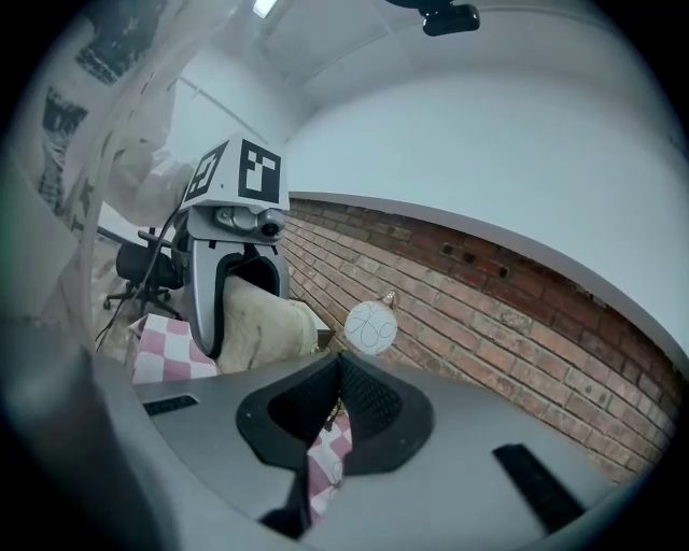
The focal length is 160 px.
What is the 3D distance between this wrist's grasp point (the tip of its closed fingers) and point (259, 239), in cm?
13.6

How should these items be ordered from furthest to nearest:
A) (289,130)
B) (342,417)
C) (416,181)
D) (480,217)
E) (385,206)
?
(289,130), (385,206), (416,181), (342,417), (480,217)

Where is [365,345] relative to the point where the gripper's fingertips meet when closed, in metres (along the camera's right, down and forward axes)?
(0.053, 0.112, 0.245)

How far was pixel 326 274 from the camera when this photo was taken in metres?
0.79

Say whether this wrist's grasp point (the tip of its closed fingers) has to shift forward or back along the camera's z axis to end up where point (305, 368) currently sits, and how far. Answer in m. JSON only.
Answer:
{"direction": "back", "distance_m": 0.024}

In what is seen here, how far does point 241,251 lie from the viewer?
0.14m

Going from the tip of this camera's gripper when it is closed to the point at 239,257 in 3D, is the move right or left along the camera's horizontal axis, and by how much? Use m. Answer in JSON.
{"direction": "left", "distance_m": 0.096}

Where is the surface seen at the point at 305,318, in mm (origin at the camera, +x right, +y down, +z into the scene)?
(-27, 30, 107)

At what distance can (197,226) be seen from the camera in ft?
0.34

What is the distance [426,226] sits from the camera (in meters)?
0.58

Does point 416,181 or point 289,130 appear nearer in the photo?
point 416,181

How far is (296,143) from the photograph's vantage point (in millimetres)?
1627

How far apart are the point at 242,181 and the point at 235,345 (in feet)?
0.44

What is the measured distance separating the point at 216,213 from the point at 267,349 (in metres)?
0.12

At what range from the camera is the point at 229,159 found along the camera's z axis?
3.88 inches

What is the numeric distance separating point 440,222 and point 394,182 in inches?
9.18

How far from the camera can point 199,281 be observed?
10.3 cm

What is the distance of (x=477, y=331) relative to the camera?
38.0 centimetres

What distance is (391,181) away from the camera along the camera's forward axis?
0.57m

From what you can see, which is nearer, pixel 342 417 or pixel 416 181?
pixel 342 417

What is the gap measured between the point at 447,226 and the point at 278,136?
8.444 feet

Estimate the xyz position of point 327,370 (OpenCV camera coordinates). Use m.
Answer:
(-0.011, 0.062, 0.094)

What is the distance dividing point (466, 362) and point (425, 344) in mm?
133

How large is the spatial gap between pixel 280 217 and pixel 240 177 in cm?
5.7

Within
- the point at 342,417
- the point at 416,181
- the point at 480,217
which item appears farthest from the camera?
the point at 416,181

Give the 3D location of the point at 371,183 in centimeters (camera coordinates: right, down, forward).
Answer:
(11.2, -38.1, 62.7)

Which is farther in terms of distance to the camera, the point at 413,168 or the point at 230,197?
the point at 413,168
